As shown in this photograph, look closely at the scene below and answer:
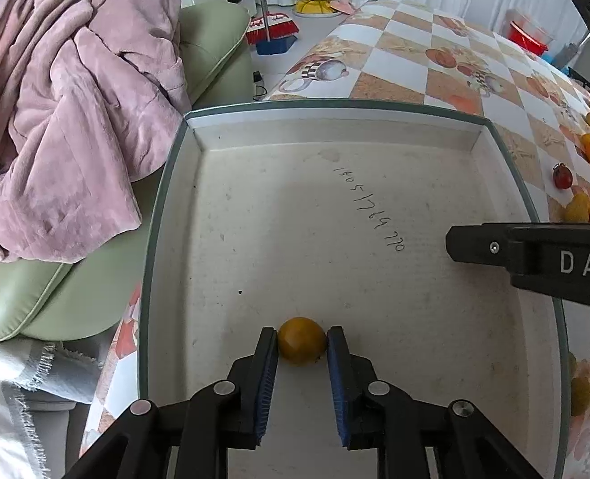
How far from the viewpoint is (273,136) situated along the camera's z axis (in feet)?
0.565

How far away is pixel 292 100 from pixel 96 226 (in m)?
0.377

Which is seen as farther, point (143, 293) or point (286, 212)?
point (286, 212)

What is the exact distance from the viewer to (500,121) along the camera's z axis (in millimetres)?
198

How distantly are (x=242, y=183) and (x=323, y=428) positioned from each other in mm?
143

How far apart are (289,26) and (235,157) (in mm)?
1412

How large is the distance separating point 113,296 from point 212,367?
1.818 ft

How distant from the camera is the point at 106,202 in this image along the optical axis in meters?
0.350

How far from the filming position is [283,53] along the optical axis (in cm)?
125.9

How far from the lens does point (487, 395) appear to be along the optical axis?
105 mm

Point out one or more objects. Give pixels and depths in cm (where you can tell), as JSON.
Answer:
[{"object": "yellow tomato", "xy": [303, 346], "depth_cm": 10.7}, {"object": "white shallow box", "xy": [345, 137], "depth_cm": 17.4}, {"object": "pink blanket", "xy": [54, 115]}]

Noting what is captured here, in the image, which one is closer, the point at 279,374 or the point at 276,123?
the point at 279,374

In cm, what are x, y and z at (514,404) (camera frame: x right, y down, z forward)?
(12.6, 9.1, 9.9)

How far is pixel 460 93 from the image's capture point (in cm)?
21.6

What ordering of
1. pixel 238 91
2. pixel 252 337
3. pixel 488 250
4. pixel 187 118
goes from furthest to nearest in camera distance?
1. pixel 238 91
2. pixel 187 118
3. pixel 252 337
4. pixel 488 250

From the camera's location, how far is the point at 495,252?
0.097m

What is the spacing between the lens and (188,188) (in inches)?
6.13

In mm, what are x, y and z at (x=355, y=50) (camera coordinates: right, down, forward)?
(62, -205, 242)
